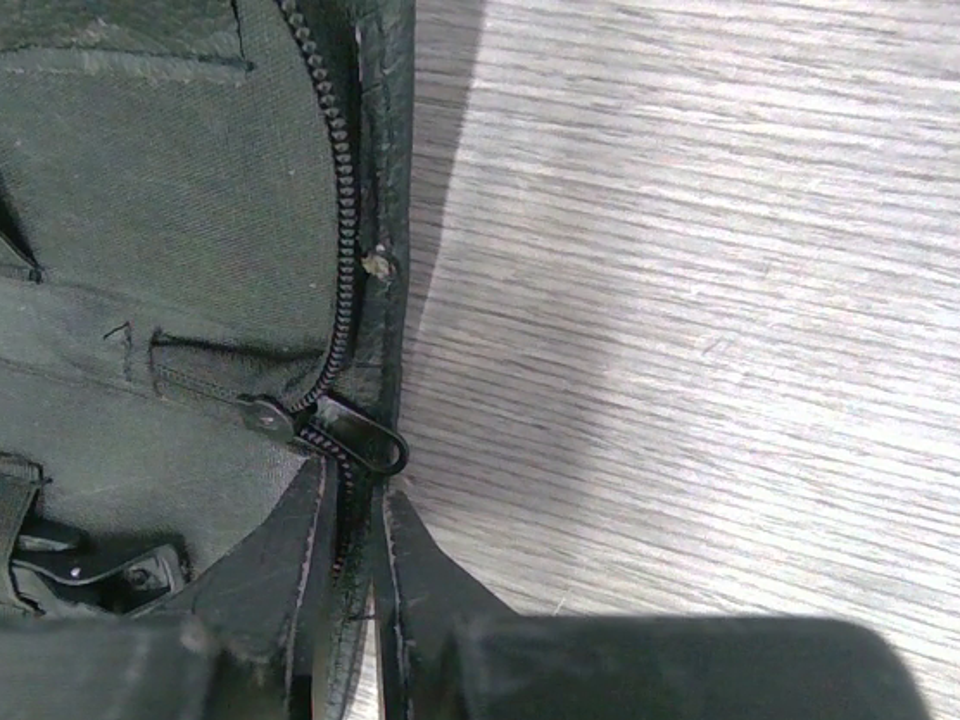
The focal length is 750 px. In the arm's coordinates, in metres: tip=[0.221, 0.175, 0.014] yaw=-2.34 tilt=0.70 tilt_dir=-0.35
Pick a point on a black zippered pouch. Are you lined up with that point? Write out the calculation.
Black zippered pouch: at (26, 254)
Where the gripper would land if it went straight down: (365, 493)
Error right in the picture ~ -0.071 m
Error up in the picture ~ 0.048 m
Picture right, in the arm's axes = (cos(yaw), sin(yaw)) = (cos(-2.34), sin(-2.34)) = (-0.696, -0.718)
Picture up, in the arm's axes = (-sin(yaw), cos(yaw)) = (0.718, -0.696)
Move = error right * picture right + error up * picture up = -0.071 * (-0.696, -0.718) + 0.048 * (0.718, -0.696) = (0.084, 0.018) m
New position = tip + move = (0.221, 0.175) + (0.084, 0.018) = (0.305, 0.193) m
Distance to move = sqrt(0.084**2 + 0.018**2) = 0.086 m
Lined up (within 0.02 m)? 0.086 >= 0.02, so no
